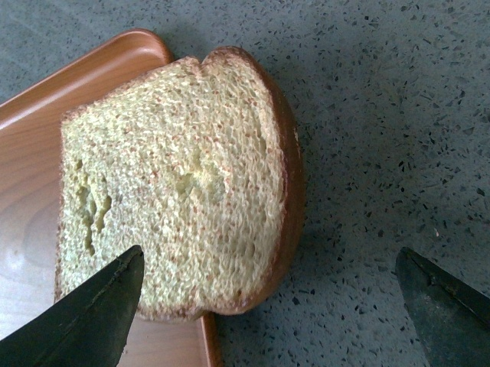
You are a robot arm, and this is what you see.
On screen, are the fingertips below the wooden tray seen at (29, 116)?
yes
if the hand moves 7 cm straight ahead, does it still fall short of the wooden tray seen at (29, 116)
yes
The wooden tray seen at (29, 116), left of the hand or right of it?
left
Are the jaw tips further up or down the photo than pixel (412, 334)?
up
